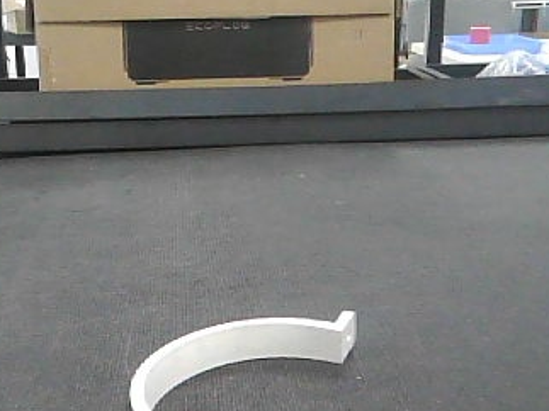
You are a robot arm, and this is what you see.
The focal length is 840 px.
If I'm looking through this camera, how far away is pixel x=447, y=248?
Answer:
715 mm.
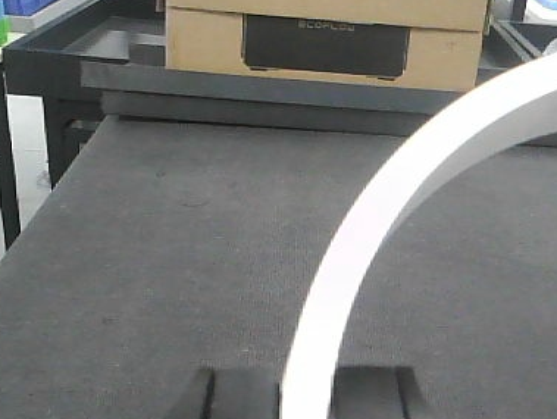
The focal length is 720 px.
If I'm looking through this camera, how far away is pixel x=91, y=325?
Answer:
648 mm.
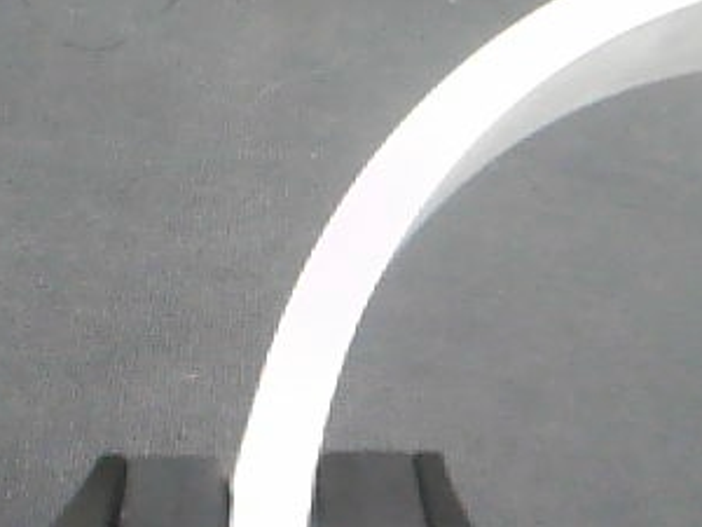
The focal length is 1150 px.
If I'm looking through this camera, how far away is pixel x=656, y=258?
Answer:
626 mm.
